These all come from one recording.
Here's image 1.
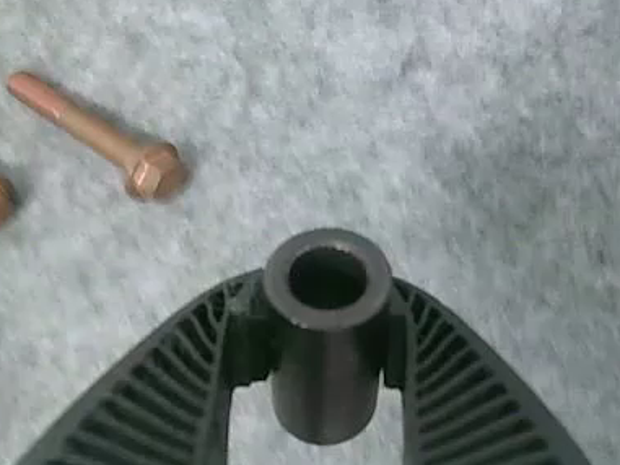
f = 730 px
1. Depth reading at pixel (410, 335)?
Approx. 111 mm
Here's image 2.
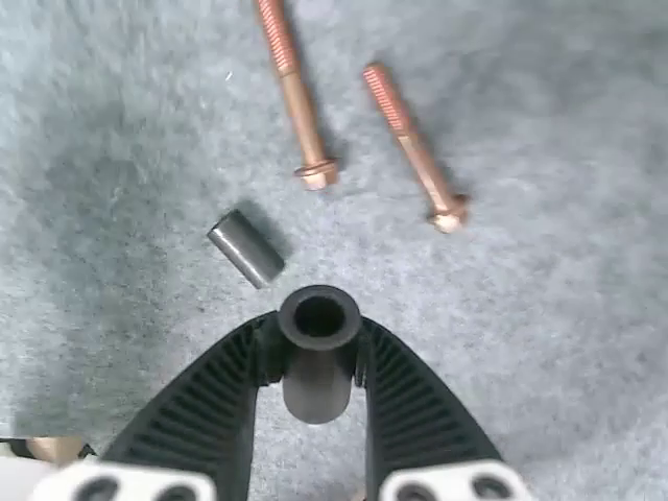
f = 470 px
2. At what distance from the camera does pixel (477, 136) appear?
Approx. 199 mm
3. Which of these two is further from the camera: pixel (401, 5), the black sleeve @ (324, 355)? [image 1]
Pixel (401, 5)
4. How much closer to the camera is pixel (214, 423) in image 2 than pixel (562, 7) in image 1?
134 mm
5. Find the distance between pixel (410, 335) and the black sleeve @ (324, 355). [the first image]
Approx. 14 mm
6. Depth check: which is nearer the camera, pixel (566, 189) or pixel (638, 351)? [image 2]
Pixel (566, 189)
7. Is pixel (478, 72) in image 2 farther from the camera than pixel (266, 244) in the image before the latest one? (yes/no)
No
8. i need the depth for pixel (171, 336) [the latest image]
Approx. 241 mm
